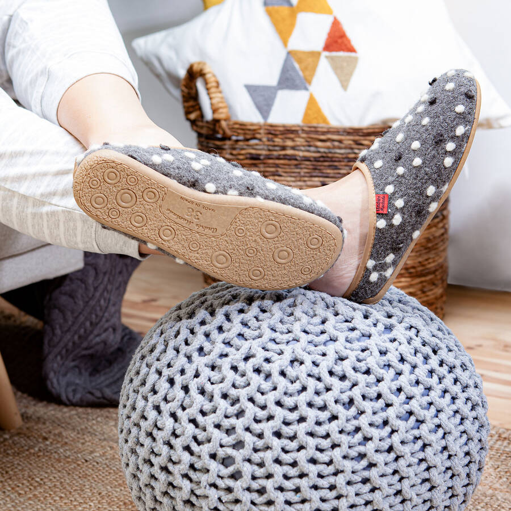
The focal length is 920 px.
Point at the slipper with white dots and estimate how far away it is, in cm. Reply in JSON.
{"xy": [209, 213], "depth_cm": 83.3}
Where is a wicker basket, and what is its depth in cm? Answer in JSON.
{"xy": [310, 171], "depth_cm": 127.2}
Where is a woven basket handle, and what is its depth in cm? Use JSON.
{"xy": [212, 93], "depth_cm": 126.4}
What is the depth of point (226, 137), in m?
1.29
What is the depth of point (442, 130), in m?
0.90
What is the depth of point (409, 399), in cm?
83.2
